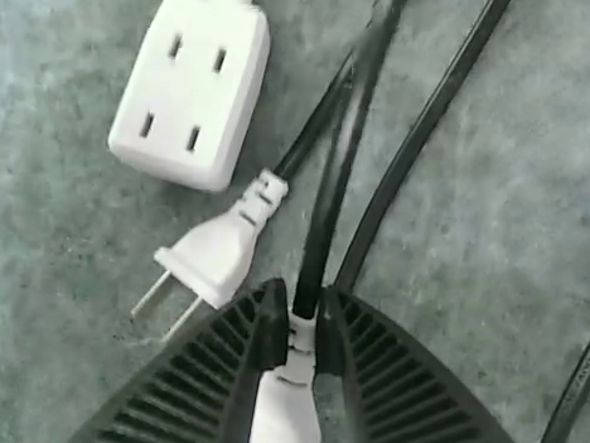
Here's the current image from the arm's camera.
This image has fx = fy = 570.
- How far is the spot at (589,227) from me, looking through this camera?
- 14.4 cm
- Compute the depth of the spot at (299,242) in camera coordinates.
- 16.1 cm
- Need depth of the spot at (352,336) from the camera.
- 11.4 cm
- Between the spot at (352,336) and the spot at (543,376), what's the distance?
- 6.3 cm
- What's the length of the vector from the spot at (299,242) to the spot at (487,386)?
- 6.3 cm
- Would you say the spot at (266,210) lies more than 23 cm from where the camera is? True or false?
- False
- Work out how far the spot at (487,386) is from the camera's viewpoint.
- 14.7 cm
